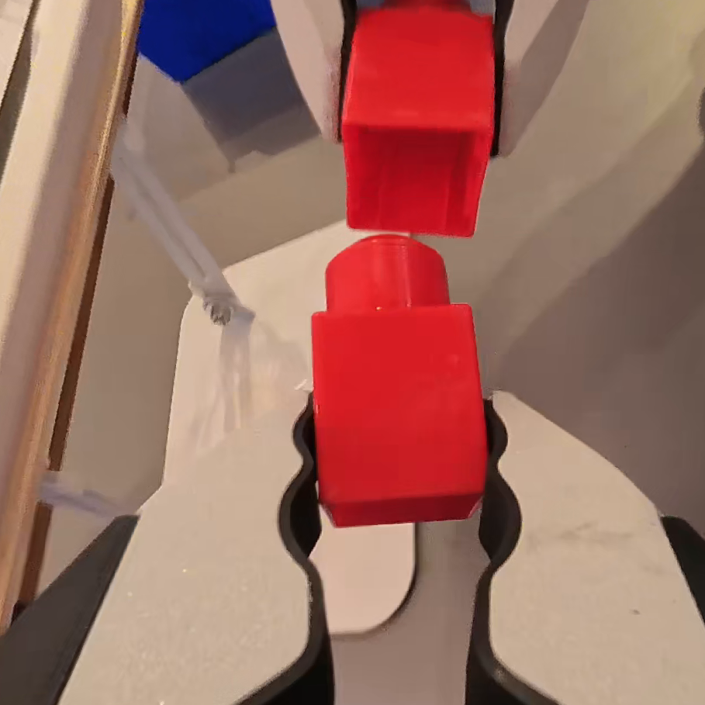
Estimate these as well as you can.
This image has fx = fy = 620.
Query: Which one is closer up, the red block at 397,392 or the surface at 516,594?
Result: That would be the surface at 516,594.
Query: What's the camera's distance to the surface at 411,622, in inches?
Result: The camera is 10.0 inches from the surface at 411,622.
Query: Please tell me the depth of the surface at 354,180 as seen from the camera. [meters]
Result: 0.150 meters from the camera.
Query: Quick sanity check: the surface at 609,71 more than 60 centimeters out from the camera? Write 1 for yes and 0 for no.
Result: 0
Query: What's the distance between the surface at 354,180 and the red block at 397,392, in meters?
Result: roughly 0.058 meters
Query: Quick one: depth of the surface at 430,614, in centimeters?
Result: Around 25.2 centimeters.
